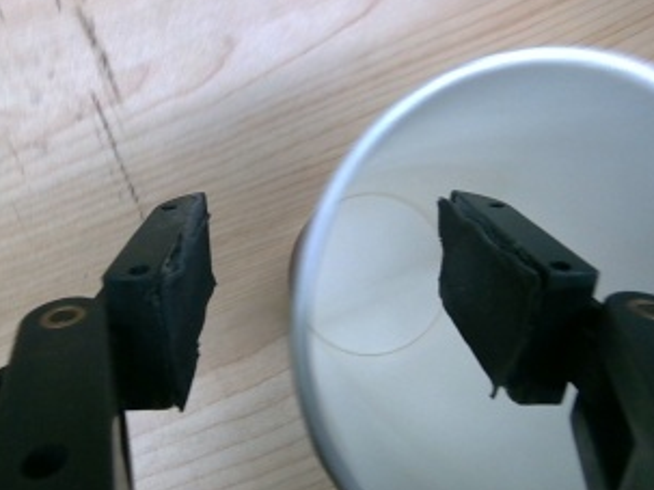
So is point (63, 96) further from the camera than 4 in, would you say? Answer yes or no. Yes
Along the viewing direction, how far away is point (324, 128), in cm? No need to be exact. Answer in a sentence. In camera coordinates, point (324, 128) has a depth of 18 cm.
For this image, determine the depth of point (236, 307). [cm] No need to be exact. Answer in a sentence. Point (236, 307) sits 17 cm from the camera.
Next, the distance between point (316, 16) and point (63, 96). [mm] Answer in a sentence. Between point (316, 16) and point (63, 96), the distance is 98 mm.
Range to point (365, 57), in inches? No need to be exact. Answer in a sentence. The depth of point (365, 57) is 7 in.
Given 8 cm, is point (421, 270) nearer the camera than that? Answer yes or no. No
